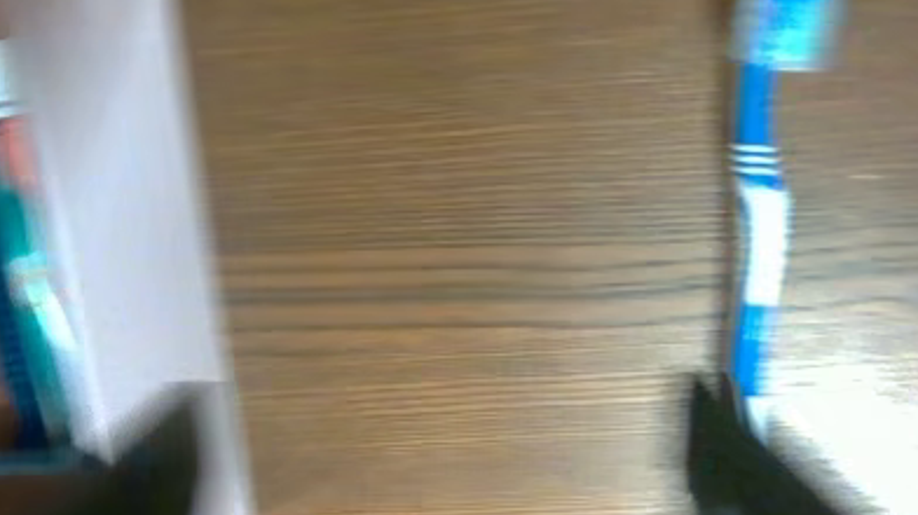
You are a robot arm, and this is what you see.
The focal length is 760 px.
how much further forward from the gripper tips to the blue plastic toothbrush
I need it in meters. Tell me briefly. Still 0.145 m.
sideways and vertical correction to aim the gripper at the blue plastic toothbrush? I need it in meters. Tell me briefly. Just 0.107 m to the right and 0.014 m up.
